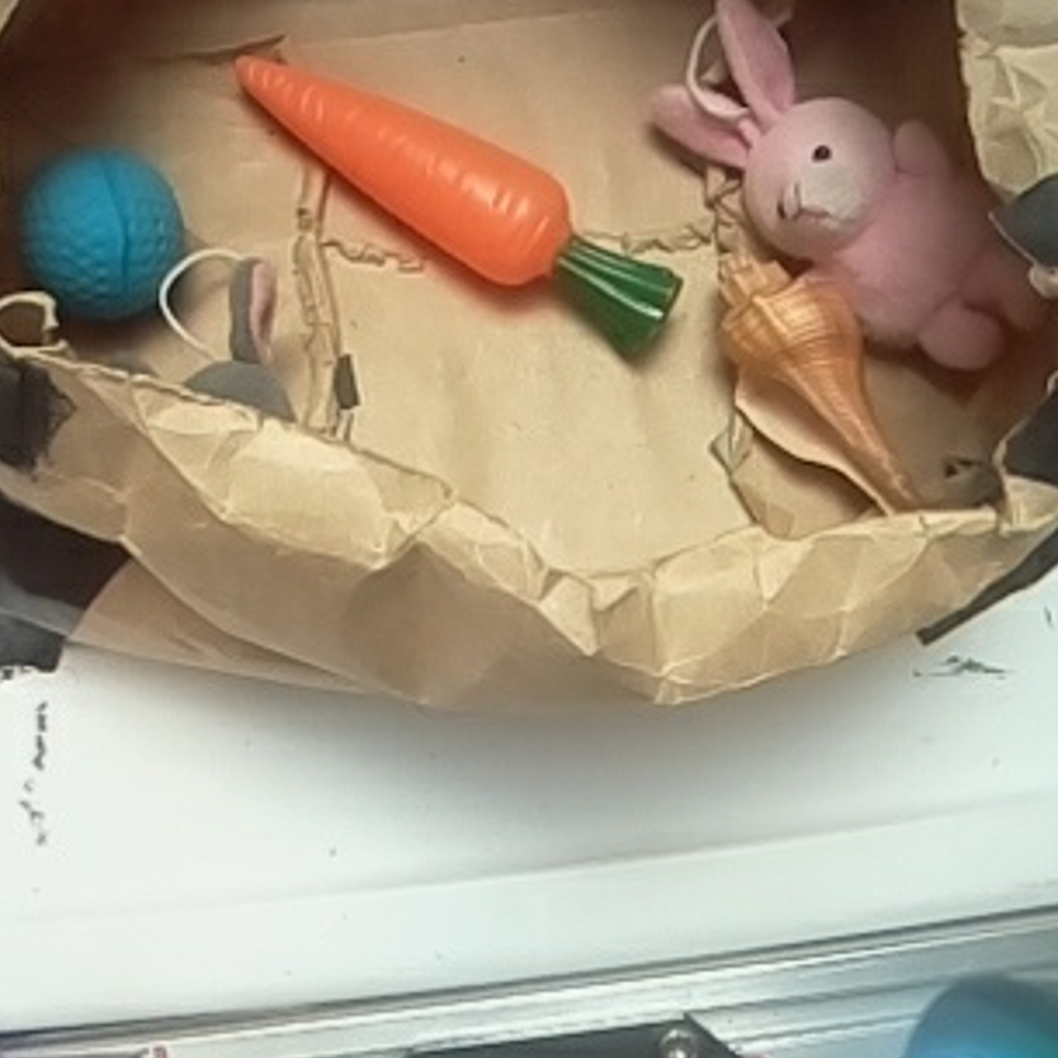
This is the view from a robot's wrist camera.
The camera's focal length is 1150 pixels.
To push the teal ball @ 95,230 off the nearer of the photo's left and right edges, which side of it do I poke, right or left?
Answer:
Right.
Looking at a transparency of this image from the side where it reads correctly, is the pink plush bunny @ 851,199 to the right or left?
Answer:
Right.
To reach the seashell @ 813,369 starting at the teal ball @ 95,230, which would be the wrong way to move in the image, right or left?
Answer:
Left.
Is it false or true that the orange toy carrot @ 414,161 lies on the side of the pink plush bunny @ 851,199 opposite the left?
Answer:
False.
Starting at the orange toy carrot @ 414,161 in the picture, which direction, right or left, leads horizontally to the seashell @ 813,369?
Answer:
Right.
